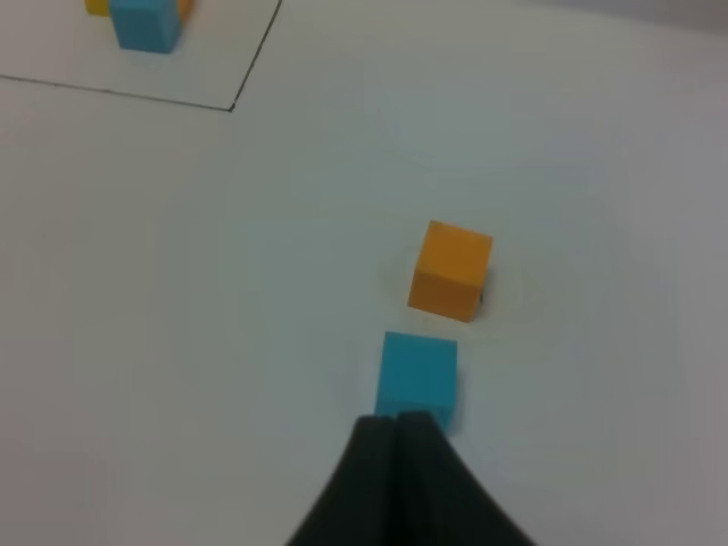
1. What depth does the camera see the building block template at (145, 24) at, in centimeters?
52.6
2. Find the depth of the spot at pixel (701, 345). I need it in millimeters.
428
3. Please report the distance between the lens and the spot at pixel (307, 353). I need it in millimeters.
402
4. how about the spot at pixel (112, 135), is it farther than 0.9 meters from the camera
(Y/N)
N
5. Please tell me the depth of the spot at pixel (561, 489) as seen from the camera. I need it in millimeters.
365
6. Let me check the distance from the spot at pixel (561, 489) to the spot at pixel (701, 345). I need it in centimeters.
13.9
